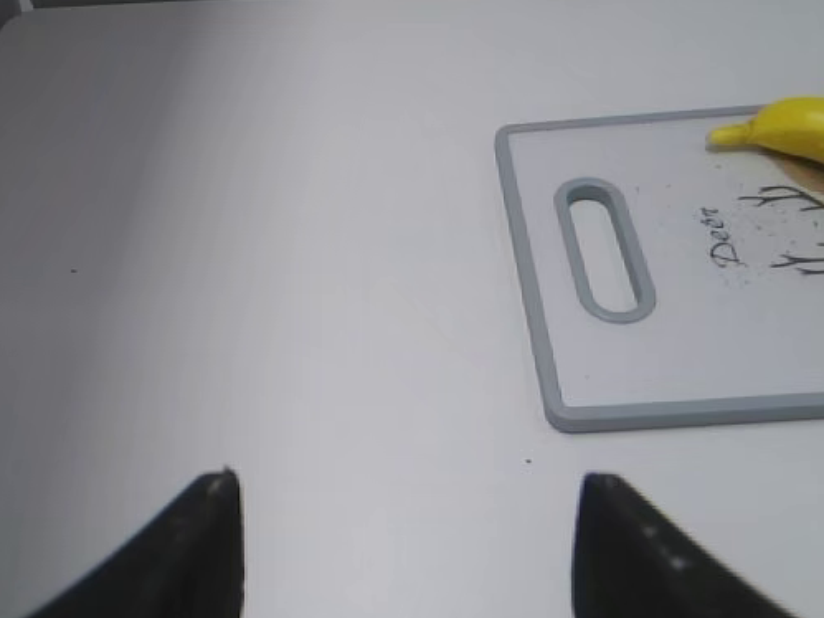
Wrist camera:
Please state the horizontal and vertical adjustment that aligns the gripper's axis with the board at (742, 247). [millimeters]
Move 189 mm right and 49 mm down.
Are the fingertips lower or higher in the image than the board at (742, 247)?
The fingertips are lower in the image.
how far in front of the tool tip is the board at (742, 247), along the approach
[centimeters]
Approx. 33.6 cm.
